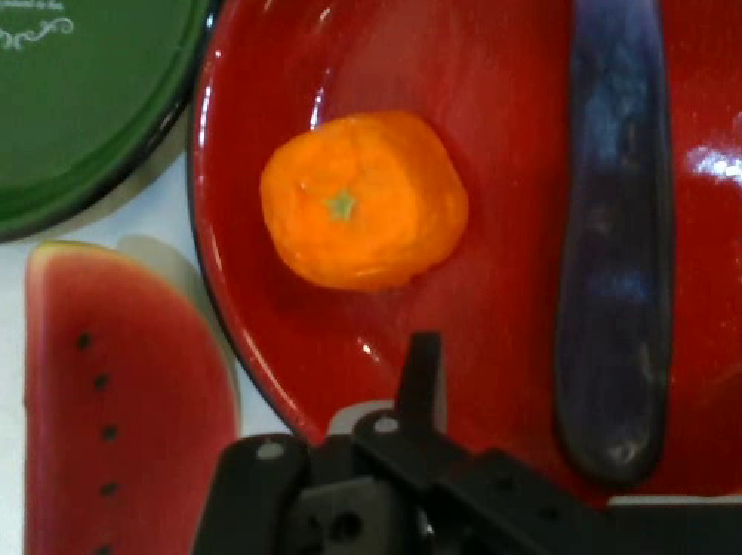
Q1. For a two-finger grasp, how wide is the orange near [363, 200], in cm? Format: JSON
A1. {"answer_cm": 6.6}

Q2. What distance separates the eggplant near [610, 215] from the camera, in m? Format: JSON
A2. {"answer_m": 0.273}

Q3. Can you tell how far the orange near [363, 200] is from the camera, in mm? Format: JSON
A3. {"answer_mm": 279}

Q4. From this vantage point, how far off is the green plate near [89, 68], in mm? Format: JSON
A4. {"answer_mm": 352}

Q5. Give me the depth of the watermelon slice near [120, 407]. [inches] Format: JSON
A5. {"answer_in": 11.6}

